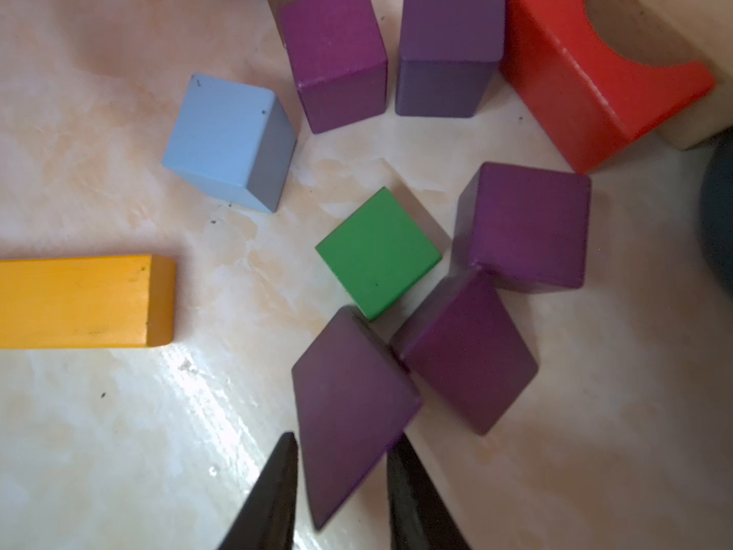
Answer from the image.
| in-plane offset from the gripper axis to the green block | Right: 1 cm, up: 4 cm. |
